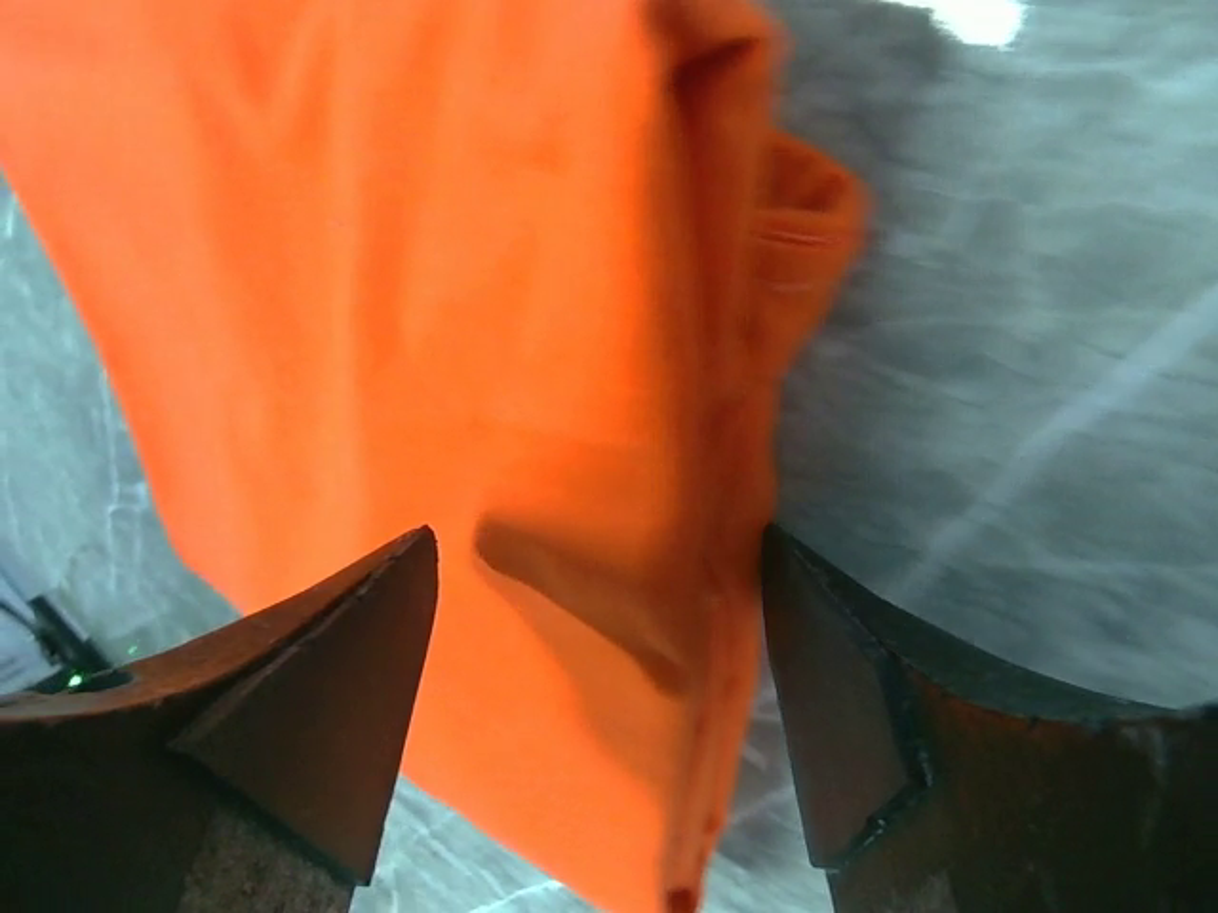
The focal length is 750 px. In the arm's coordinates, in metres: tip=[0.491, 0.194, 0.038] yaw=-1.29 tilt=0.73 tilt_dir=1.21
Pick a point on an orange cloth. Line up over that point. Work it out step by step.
Orange cloth: at (480, 271)
Going straight down, the gripper lands at: (596, 545)
Gap right in the picture: about -0.016 m
Gap up in the picture: about 0.054 m
Picture right, in the arm's axes = (cos(yaw), sin(yaw)) = (cos(-1.29), sin(-1.29)) = (0.277, -0.961)
Picture up, in the arm's axes = (-sin(yaw), cos(yaw)) = (0.961, 0.277)
Move = gap right * picture right + gap up * picture up = -0.016 * (0.277, -0.961) + 0.054 * (0.961, 0.277) = (0.047, 0.030) m
Target = tip + move = (0.491, 0.194) + (0.047, 0.030) = (0.538, 0.224) m
Length of the move = sqrt(0.047^2 + 0.030^2) = 0.056 m
Lined up before the move (within 0.02 m)? 0.056 >= 0.02, so no
